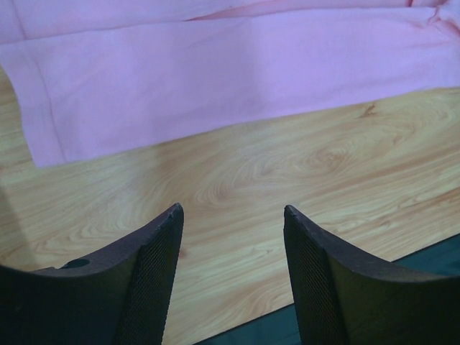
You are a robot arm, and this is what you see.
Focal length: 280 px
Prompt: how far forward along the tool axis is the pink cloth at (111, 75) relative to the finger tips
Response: 14.6 cm.

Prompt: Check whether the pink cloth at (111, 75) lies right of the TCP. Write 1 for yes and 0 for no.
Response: 0

